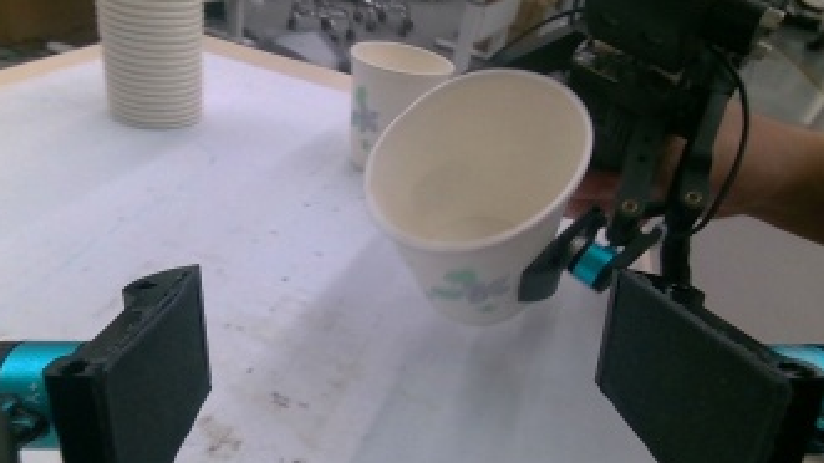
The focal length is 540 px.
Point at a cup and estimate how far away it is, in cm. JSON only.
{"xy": [474, 170], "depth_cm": 24.2}
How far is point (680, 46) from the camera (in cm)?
20.0
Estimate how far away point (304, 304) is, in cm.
28.2
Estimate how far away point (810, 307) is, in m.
1.47
